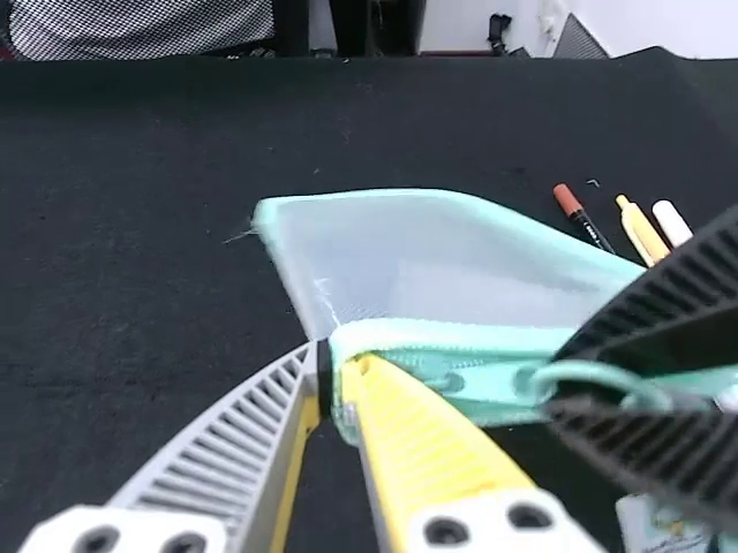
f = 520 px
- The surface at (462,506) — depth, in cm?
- Roughly 7.3 cm from the viewpoint.
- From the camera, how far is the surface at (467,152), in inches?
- 14.3 in.
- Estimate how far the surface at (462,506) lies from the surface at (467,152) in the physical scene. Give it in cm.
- Roughly 31.8 cm in a straight line.
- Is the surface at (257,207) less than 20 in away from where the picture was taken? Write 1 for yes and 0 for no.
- 1
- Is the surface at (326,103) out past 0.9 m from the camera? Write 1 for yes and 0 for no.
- 0
